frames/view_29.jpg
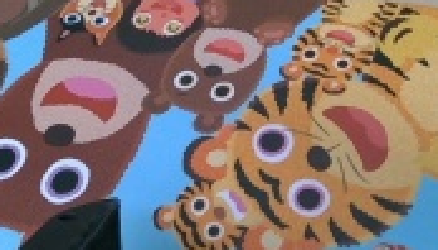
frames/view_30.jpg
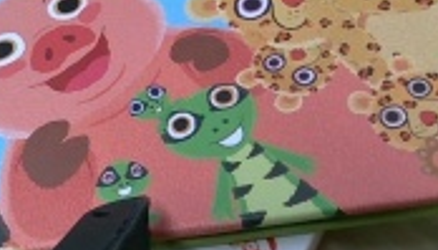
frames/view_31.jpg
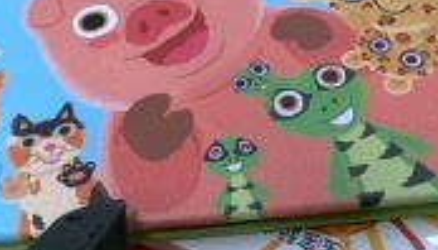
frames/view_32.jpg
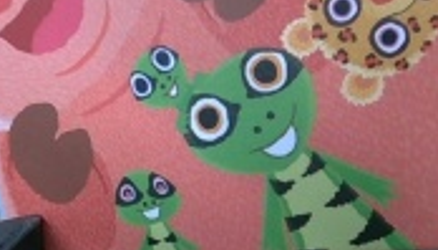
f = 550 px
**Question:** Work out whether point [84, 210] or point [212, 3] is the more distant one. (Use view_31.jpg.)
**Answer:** Point [212, 3].

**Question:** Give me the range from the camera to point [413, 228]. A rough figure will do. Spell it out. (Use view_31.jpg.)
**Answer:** Eleven centimetres.

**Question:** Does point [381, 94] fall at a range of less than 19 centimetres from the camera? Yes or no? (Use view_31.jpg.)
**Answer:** Yes.

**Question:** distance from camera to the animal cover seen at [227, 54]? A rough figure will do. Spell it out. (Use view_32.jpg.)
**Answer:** Seven centimetres.

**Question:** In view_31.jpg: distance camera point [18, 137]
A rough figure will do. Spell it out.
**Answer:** Ten centimetres.

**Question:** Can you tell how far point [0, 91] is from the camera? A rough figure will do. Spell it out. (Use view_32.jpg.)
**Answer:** Eight centimetres.

